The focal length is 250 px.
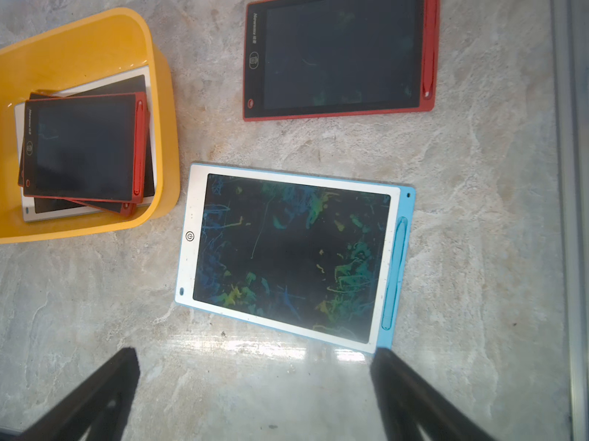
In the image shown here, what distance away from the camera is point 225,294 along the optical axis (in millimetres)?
332

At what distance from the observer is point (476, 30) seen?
30.0 cm

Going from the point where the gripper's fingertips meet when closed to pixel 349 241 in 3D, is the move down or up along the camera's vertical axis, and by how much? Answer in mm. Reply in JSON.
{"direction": "up", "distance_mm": 27}

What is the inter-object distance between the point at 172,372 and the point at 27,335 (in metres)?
0.284

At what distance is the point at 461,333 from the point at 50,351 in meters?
0.603

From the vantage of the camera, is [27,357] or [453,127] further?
[27,357]

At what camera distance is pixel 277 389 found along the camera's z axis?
0.328 m

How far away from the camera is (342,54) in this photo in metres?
0.306

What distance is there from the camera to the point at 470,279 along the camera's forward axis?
0.302 m

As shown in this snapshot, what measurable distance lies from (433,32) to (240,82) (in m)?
0.229

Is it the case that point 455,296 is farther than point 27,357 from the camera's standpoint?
No

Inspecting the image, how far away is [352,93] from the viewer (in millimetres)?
308

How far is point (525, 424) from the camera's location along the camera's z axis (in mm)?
299

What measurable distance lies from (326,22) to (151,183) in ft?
0.972

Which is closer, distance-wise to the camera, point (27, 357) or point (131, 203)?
point (131, 203)

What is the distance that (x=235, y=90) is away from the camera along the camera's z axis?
0.327 meters

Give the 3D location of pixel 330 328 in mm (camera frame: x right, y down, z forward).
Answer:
(42, 125, 317)

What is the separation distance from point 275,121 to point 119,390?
0.992ft

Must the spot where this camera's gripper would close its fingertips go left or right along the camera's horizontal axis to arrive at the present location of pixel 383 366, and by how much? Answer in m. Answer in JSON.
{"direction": "right", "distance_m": 0.043}

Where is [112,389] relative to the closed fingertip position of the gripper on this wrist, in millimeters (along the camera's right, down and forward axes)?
(-47, 2, -20)

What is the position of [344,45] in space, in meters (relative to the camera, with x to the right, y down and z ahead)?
(0.057, -0.195, 0.306)

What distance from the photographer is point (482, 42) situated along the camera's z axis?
300 mm

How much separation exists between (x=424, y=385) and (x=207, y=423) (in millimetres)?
384

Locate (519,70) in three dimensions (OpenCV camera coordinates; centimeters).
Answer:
(23.2, -14.7, 29.8)

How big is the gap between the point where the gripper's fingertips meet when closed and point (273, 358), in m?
0.263
